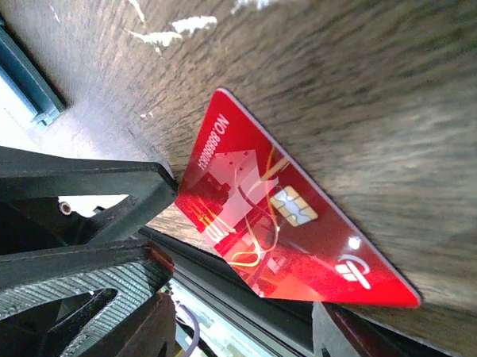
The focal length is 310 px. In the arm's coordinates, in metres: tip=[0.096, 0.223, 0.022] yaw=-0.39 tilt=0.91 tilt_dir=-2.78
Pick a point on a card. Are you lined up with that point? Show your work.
Card: pixel (282, 230)
Where the gripper would land if it went straight down: (268, 277)
Error right in the picture: about 0.001 m
Error up in the picture: about 0.033 m
Picture right, in the arm's axes = (cos(yaw), sin(yaw)) = (cos(-0.39), sin(-0.39)) = (0.925, -0.380)
Picture up, in the arm's axes = (-sin(yaw), cos(yaw)) = (0.380, 0.925)
Move = error right * picture right + error up * picture up = 0.001 * (0.925, -0.380) + 0.033 * (0.380, 0.925) = (0.013, 0.030) m
Goal = tip + move = (0.096, 0.223) + (0.013, 0.030) = (0.109, 0.253) m
Length of the move = sqrt(0.013^2 + 0.030^2) = 0.033 m
Lined up (within 0.02 m)? 0.033 >= 0.02, so no
